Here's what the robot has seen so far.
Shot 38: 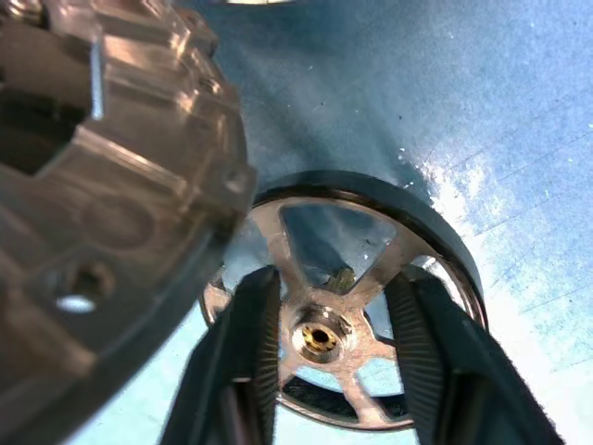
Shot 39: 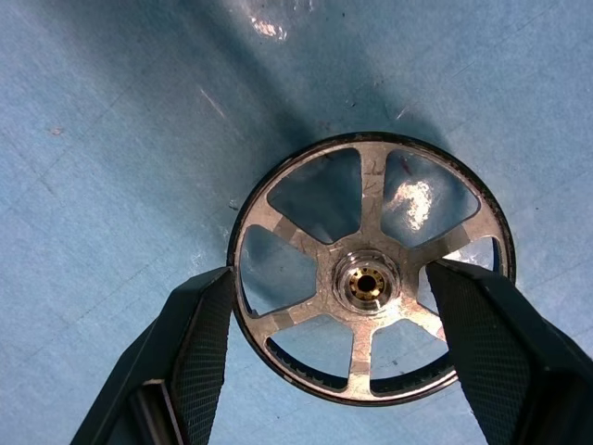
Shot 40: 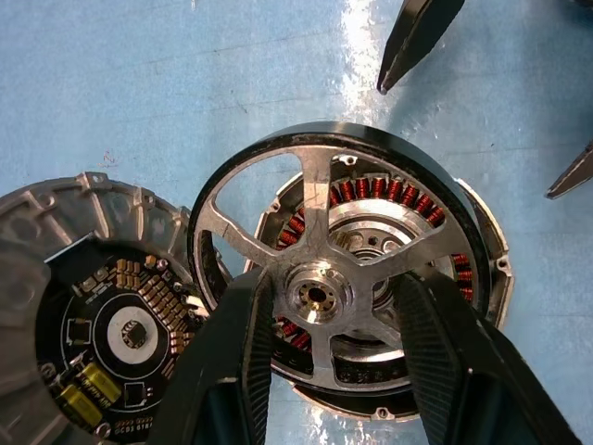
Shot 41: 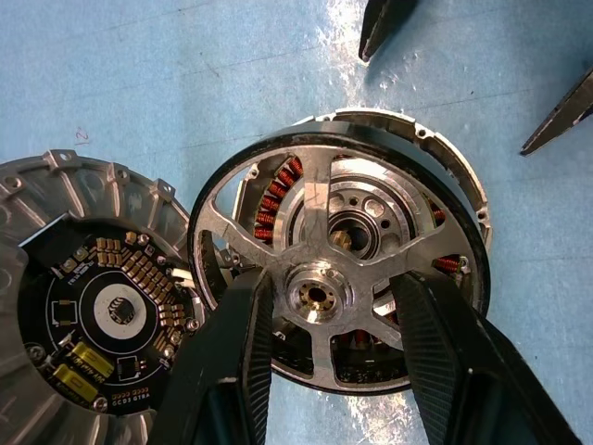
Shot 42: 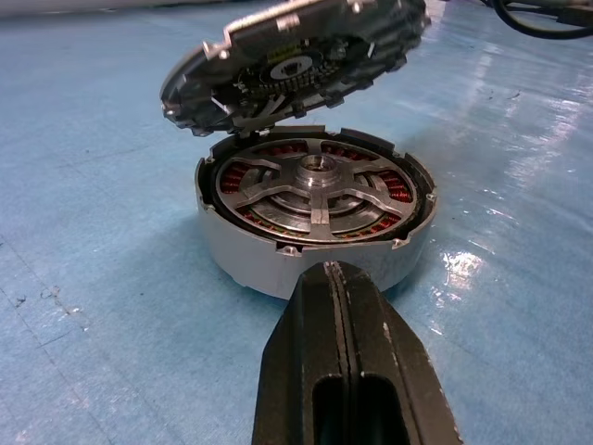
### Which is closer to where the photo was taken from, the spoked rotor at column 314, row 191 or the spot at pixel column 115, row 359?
The spot at pixel column 115, row 359 is nearer.

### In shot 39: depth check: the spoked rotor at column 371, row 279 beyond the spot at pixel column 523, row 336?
Yes.

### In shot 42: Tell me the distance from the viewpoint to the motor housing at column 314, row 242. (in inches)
Its depth is about 4.5 inches.

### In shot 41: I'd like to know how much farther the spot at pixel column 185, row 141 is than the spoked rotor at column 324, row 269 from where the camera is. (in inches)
Looks like 3.5 inches.

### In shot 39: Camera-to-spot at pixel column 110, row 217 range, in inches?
Approximately 5.1 inches.

